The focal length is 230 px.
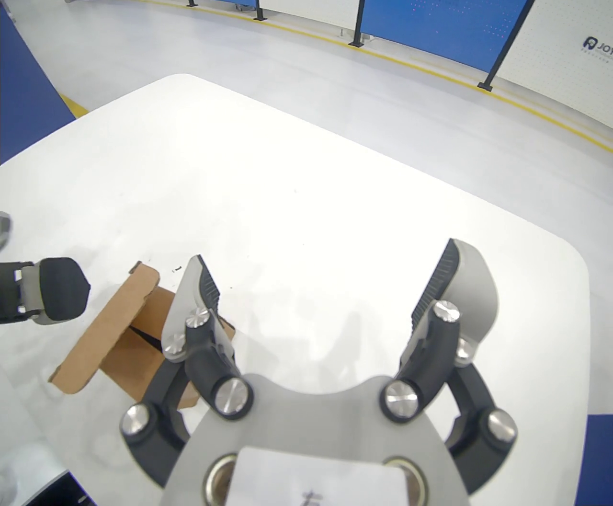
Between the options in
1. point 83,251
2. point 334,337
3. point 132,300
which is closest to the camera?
point 132,300

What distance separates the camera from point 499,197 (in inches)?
55.85

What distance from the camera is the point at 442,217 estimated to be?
1.241 feet

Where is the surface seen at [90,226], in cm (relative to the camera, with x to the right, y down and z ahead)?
(-33.1, -2.2, 32.0)

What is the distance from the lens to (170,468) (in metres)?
0.053

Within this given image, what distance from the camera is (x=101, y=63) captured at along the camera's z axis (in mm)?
2213

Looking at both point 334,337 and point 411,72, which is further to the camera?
point 411,72

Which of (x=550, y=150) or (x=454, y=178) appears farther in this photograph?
(x=550, y=150)

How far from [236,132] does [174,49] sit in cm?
315.7

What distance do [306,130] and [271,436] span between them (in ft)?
1.700

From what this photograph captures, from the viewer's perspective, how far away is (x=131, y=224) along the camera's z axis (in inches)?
12.90

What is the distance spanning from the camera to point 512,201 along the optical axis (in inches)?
55.35

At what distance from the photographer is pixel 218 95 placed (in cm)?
54.0

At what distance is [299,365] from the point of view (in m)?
0.246

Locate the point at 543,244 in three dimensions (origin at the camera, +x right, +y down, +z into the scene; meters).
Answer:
(0.379, 0.004, 0.364)

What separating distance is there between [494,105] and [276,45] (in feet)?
7.989

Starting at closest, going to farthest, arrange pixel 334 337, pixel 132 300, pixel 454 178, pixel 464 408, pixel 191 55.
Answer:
pixel 464 408 < pixel 132 300 < pixel 334 337 < pixel 454 178 < pixel 191 55

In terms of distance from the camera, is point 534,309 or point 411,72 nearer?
point 534,309

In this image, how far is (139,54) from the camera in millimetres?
2354

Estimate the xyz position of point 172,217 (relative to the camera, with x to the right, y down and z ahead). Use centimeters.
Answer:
(-21.1, -3.7, 34.0)

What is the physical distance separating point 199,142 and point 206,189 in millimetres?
134

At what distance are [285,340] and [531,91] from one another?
329.4 centimetres

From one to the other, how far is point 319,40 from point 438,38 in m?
1.392
